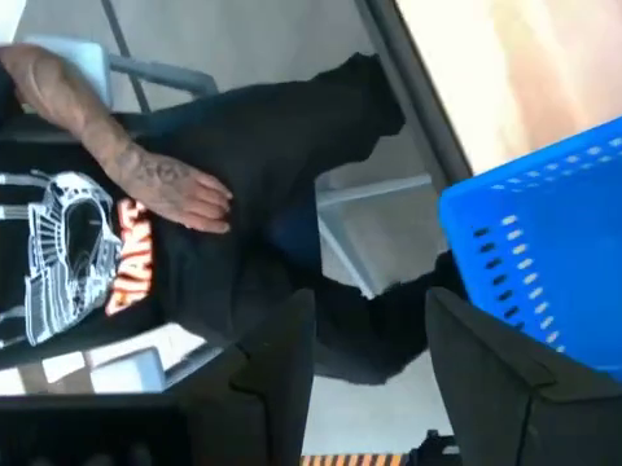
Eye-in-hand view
What's the depth to the point at (426,71)? (Unit: meters) Just the number.
0.215

Tell me the distance between the camera and the point at (191,401). (Unit: meters) Just the number.
0.036

The point at (426,71) to the point at (419,92), how far? (Unit: meters) Just the number.
0.011

